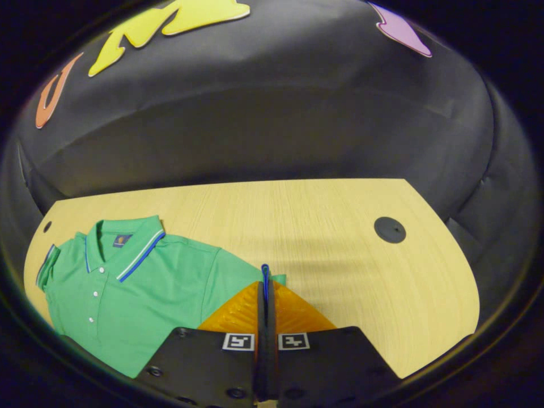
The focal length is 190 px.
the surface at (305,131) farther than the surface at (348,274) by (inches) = 4.1
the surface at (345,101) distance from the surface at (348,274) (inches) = 11.7
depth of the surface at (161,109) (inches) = 8.9
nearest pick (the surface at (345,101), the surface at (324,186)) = surface at (345,101)
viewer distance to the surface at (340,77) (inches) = 8.3
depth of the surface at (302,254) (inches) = 8.4
